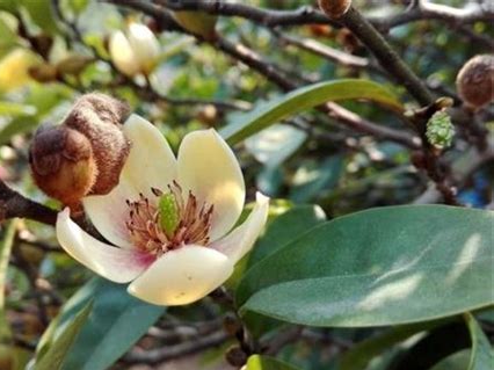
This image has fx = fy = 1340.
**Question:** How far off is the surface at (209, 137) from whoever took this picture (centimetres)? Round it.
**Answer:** About 19 centimeters

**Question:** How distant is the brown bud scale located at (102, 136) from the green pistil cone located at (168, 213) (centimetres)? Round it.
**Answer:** About 2 centimeters

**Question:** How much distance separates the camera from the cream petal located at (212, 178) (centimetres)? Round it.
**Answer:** About 19 centimeters

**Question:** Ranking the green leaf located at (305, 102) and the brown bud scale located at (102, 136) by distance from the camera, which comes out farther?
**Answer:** The green leaf

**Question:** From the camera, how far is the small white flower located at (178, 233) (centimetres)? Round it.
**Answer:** About 20 centimeters

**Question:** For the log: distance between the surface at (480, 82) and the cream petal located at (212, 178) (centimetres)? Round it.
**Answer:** About 4 centimeters

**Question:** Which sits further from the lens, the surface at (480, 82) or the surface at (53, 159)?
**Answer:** The surface at (480, 82)

